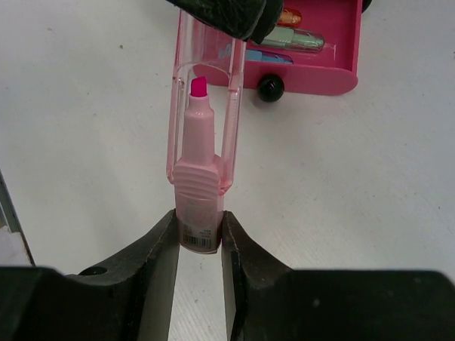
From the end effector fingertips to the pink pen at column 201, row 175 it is 0.040 m.
